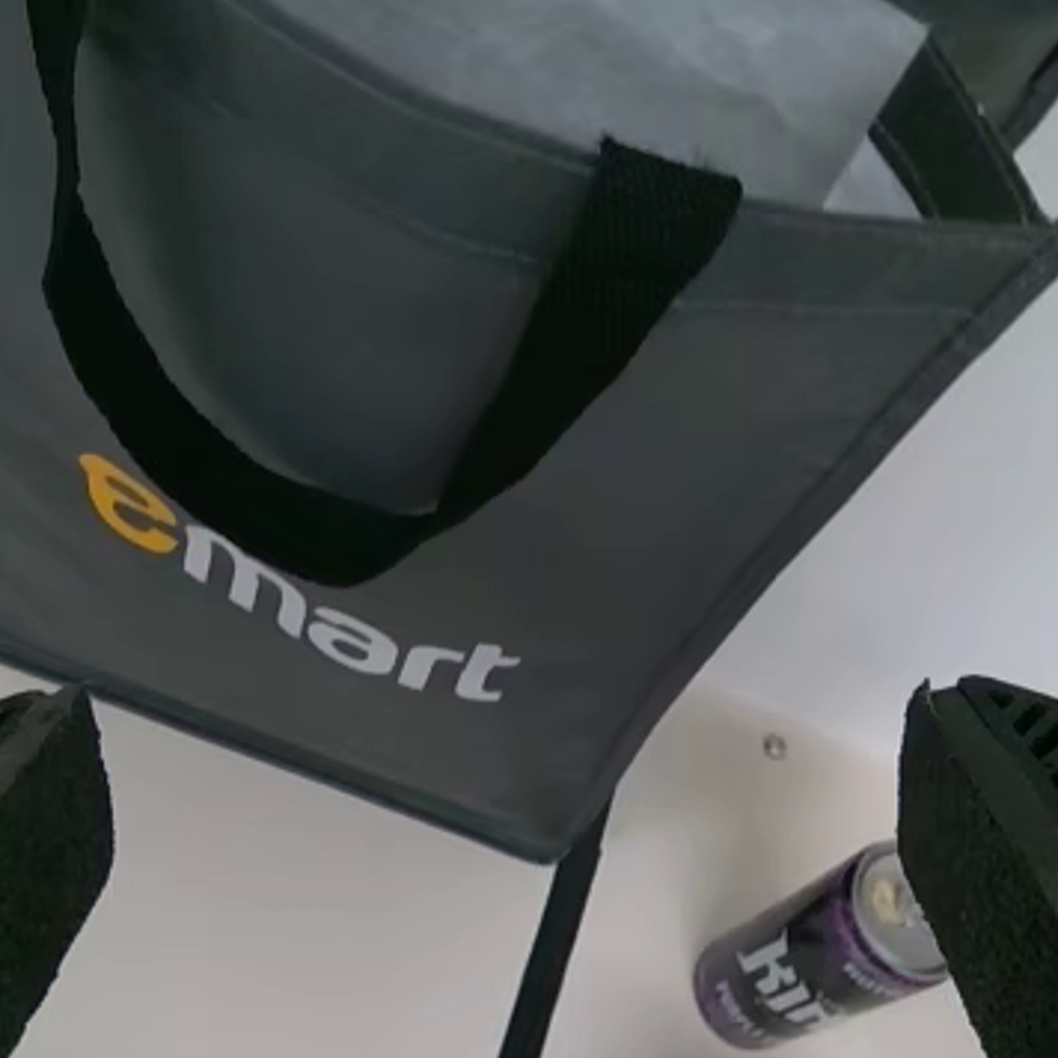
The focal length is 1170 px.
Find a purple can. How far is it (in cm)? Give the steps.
Location: (845, 946)
Edges: (785, 903), (836, 1017)
Apparent span = sqrt((836 - 785)^2 + (1017 - 903)^2) = 125 px
Real span: about 4.9 cm
Distance from the camera = focal length * real span / apparent span = 1170 * 4.9 / 125 = 45.9 cm
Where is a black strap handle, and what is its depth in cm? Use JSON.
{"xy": [655, 218], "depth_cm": 20.6}
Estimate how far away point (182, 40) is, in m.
0.208
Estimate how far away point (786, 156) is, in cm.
35.7
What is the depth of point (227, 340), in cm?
26.9
